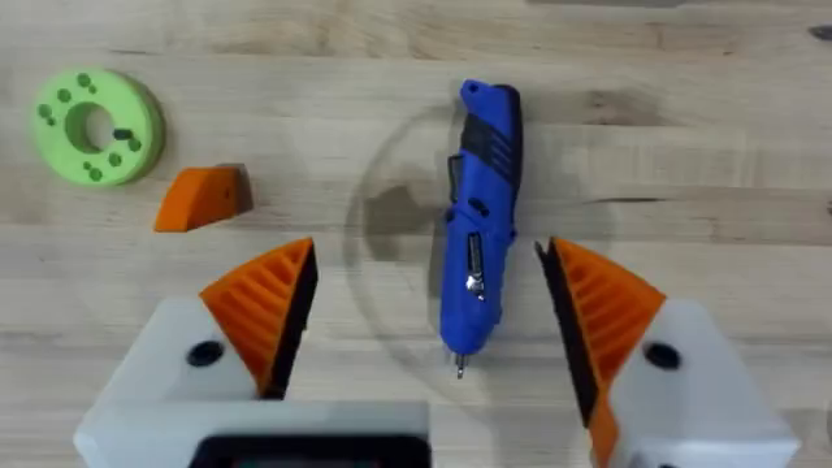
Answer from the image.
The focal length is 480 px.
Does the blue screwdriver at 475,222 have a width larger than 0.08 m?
No.
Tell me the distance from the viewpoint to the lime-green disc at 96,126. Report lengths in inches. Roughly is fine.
15 in.
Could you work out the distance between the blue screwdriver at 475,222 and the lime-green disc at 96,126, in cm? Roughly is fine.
30 cm.
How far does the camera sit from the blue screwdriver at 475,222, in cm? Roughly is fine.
34 cm.
